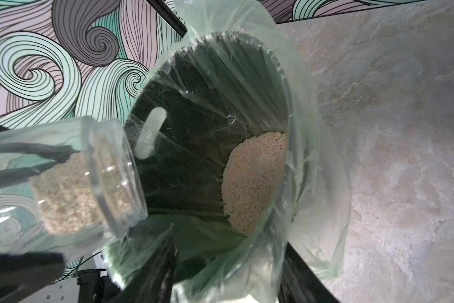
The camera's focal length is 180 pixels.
Prompt: What's the approach distance from the fingertips to the jar at (52, 191)? Roughly is fine.
Response: 5 millimeters.

Prompt: In the picture from the camera on the wrist, what's the up/down difference between the jar at (52, 191) and the gripper's direction line? Roughly is fine.
Response: 28 millimeters up.

Prompt: Is the jar at (52, 191) left or right of the gripper, and by how much? Roughly is fine.
Response: 84 millimeters to the left.

